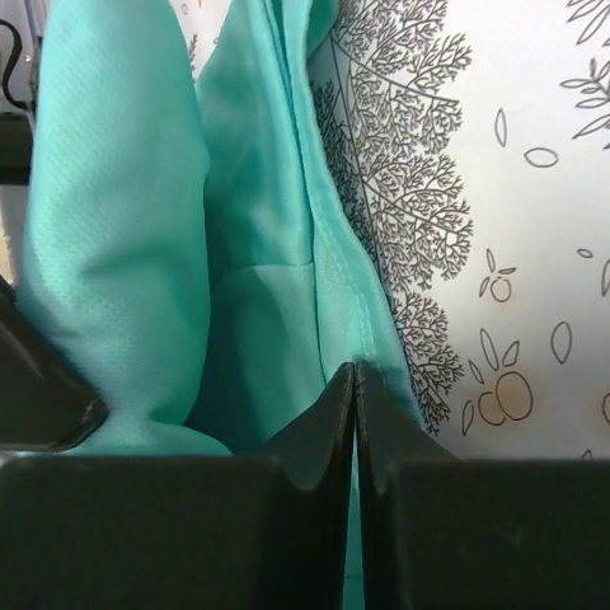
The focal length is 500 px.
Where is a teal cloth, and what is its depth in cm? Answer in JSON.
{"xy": [198, 273], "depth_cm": 13.9}
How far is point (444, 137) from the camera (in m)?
0.121
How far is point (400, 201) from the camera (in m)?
0.134
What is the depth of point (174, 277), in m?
0.128
